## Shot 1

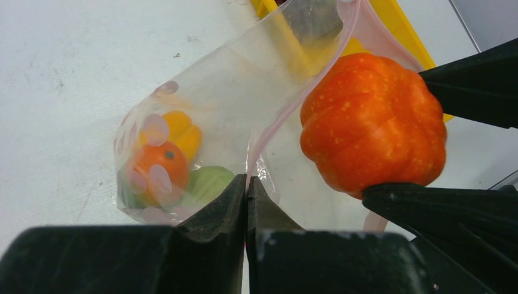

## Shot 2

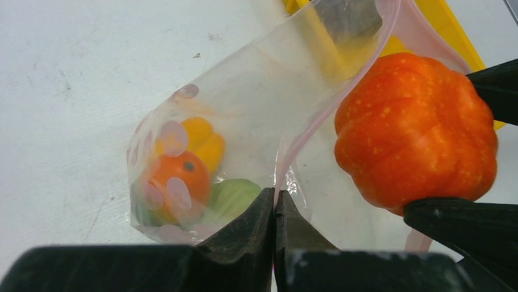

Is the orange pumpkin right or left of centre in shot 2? right
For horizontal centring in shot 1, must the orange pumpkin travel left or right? left
